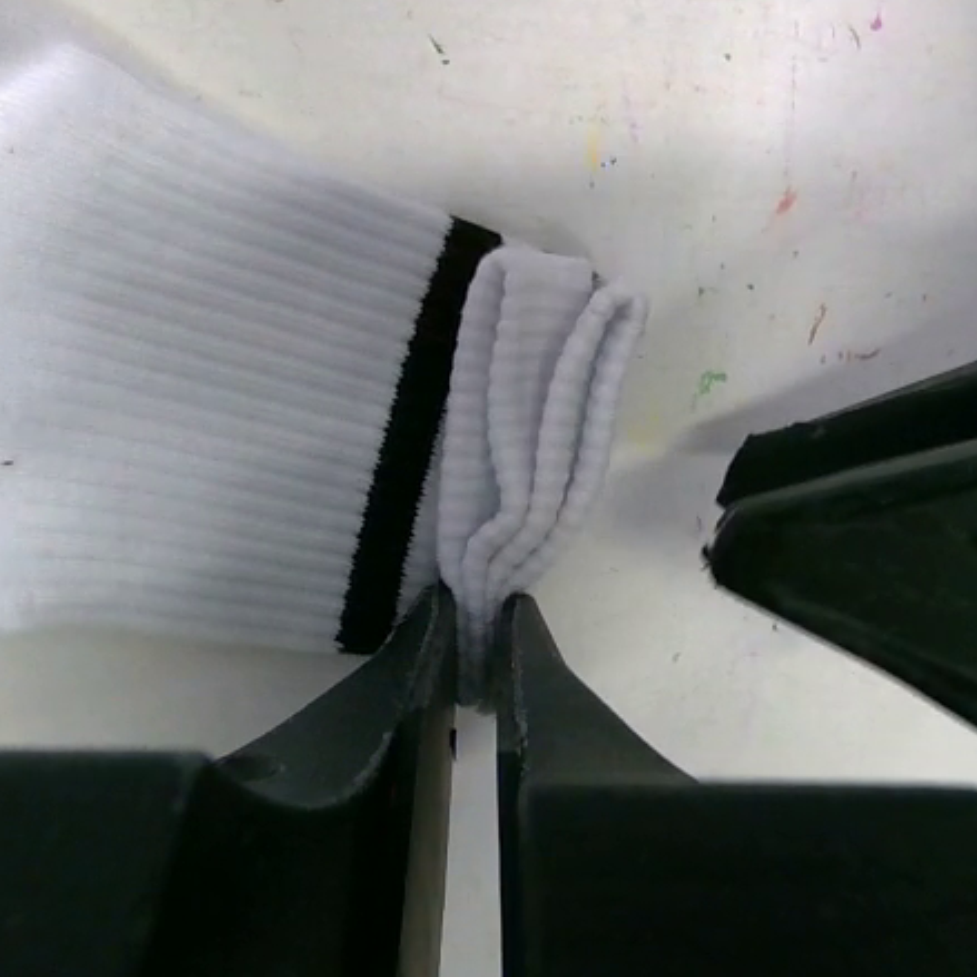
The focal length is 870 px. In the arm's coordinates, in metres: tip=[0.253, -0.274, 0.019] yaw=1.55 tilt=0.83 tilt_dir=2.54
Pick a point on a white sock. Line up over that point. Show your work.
White sock: at (99, 390)
Where the gripper would land: (458, 594)
Gap right in the picture: about -0.056 m
Gap up in the picture: about 0.038 m
Picture right, in the arm's axes = (cos(yaw), sin(yaw)) = (cos(1.55), sin(1.55)) = (0.021, 1.000)
Picture up, in the arm's axes = (-sin(yaw), cos(yaw)) = (-1.000, 0.021)
Move = gap right * picture right + gap up * picture up = -0.056 * (0.021, 1.000) + 0.038 * (-1.000, 0.021) = (-0.039, -0.055) m
Goal = tip + move = (0.253, -0.274) + (-0.039, -0.055) = (0.214, -0.329) m
Distance to move = sqrt((-0.039)^2 + (-0.055)^2) = 0.067 m
Already lined up (within 0.02 m)? 0.067 >= 0.02, so no
